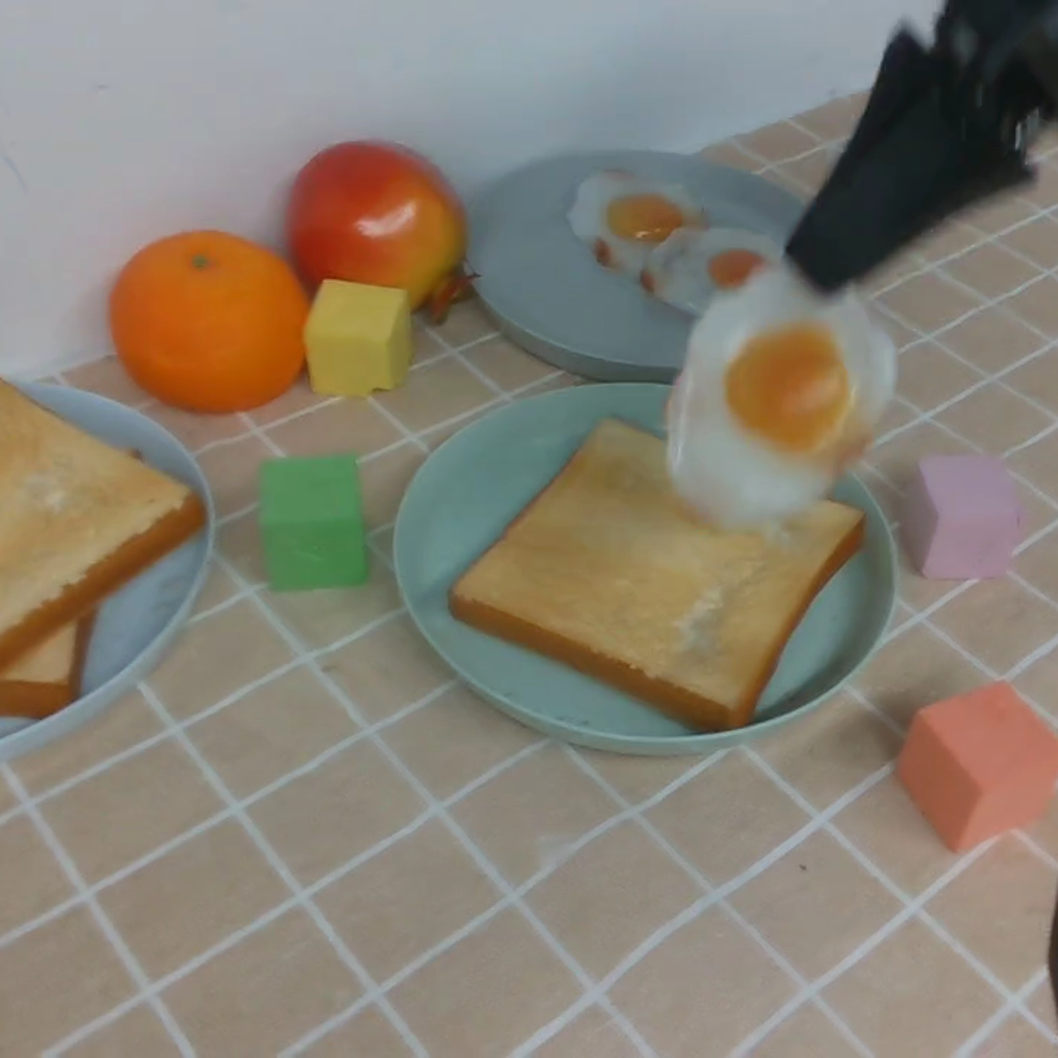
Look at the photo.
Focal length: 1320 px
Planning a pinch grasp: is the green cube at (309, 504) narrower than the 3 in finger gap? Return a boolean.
True
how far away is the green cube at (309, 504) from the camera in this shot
Approx. 48.3 cm.
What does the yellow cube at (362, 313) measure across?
Approx. 4.4 cm.
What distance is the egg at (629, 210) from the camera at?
Approx. 66.8 cm.
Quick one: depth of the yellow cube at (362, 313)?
Approx. 55.9 cm.
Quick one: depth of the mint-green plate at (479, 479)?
Approx. 54.7 cm.
